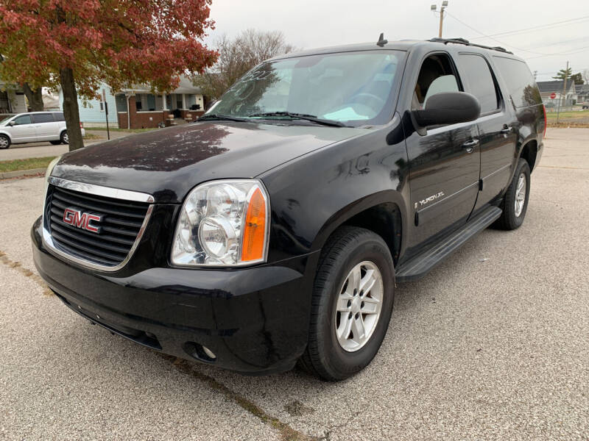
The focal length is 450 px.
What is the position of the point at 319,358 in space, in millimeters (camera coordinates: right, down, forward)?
(121, 659, 2150)

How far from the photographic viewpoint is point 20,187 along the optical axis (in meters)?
8.65

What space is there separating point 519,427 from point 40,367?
252 cm

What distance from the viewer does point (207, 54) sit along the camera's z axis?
11.0 metres

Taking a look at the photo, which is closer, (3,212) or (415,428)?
(415,428)

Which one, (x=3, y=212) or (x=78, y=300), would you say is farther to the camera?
(x=3, y=212)

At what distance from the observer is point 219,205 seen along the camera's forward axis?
1.90 metres

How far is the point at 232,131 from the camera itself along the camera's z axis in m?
2.77

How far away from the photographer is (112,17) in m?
9.92

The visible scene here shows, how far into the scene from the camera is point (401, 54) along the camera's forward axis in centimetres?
311

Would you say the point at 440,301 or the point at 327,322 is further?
the point at 440,301

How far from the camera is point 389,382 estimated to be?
7.80 feet

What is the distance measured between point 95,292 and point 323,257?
1.08 m

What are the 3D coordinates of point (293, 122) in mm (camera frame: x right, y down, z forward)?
(-7, -630, 2889)

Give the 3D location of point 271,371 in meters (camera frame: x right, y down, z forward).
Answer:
(-0.10, 0.68, 2.02)

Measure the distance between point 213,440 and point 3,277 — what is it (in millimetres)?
2959

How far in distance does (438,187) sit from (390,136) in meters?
0.67

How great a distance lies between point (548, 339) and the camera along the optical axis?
2783mm

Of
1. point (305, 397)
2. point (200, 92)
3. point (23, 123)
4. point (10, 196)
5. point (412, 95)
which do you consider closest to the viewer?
point (305, 397)

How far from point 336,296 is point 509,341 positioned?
1.32m

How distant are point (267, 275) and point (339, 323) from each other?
2.13 feet

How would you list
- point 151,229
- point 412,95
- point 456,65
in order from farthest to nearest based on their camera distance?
point 456,65 → point 412,95 → point 151,229

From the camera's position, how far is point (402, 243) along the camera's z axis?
2.76 meters
